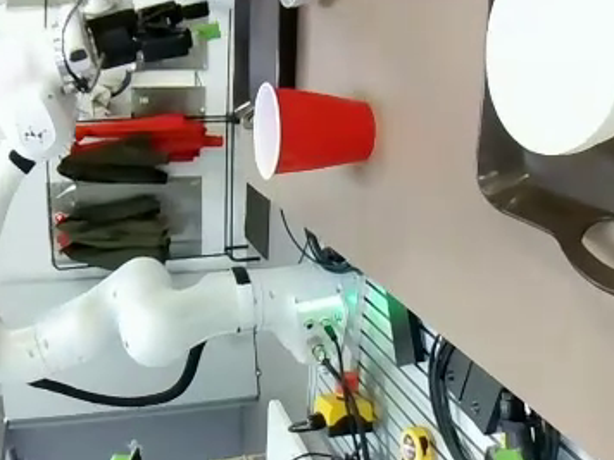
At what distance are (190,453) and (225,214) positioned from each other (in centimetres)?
181.5

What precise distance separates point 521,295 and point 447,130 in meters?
0.157

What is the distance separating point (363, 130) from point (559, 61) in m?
0.346

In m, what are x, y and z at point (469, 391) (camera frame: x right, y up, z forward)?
(0.197, -0.193, 0.716)

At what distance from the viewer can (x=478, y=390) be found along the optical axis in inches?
27.39

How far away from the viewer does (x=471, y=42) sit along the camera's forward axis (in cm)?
46.1

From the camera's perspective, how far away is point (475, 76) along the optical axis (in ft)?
1.507

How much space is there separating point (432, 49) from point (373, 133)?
0.137 m

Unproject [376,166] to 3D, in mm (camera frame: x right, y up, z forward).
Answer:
(71, 66, 635)

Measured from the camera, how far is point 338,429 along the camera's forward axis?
988mm

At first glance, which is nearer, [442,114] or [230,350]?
[442,114]

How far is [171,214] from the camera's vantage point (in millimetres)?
4614

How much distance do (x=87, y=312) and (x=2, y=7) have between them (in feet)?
11.691

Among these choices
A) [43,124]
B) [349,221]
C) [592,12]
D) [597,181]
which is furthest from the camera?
[43,124]

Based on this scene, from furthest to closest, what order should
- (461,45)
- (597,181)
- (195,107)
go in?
(195,107), (461,45), (597,181)

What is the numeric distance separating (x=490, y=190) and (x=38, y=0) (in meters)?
4.135

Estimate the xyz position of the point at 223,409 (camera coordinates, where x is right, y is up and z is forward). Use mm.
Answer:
(-602, -1282, 4324)

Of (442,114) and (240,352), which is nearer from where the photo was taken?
(442,114)

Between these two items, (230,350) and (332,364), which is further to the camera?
(230,350)

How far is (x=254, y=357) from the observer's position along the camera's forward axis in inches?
172.80

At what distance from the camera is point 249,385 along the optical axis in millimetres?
4384

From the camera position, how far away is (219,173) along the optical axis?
464.9cm

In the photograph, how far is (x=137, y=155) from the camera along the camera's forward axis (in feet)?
14.356
